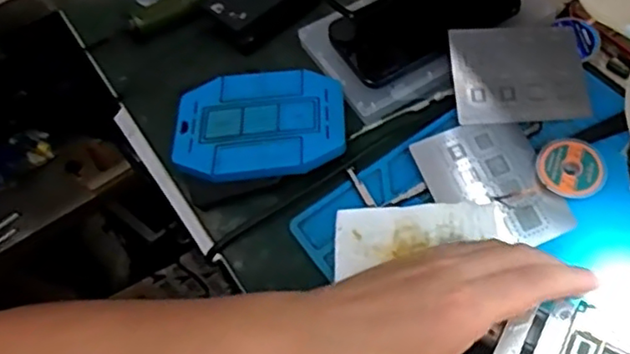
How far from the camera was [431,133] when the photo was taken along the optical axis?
1.409ft

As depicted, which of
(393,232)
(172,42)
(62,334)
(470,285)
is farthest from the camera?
(172,42)

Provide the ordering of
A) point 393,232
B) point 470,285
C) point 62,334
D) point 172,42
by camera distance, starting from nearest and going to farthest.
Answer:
1. point 470,285
2. point 62,334
3. point 393,232
4. point 172,42

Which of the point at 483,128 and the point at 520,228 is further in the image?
the point at 483,128

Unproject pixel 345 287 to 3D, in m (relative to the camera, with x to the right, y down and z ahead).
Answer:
(0.017, 0.056, 0.322)

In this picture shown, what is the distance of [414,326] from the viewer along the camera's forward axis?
0.290 metres

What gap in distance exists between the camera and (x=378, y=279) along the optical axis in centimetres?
32.0

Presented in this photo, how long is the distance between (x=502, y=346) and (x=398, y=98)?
19.7cm

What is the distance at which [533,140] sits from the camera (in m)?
0.413

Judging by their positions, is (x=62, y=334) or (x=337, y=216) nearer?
(x=62, y=334)

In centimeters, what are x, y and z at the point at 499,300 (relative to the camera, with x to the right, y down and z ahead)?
(9.1, 6.0, 29.5)

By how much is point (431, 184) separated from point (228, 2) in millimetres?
224

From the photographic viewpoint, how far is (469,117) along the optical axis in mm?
424

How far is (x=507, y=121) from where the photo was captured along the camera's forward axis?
0.421 metres

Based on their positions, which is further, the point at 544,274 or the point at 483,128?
the point at 483,128

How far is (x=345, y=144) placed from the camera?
429 millimetres

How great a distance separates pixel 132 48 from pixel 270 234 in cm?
21.9

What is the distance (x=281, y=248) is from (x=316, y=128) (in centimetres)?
8.5

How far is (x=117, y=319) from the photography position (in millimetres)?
351

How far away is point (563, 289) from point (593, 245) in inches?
3.53

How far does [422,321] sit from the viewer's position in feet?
0.952

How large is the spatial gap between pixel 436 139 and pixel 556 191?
0.296 feet

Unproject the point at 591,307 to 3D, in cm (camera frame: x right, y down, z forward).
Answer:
(15.3, 7.3, 32.5)
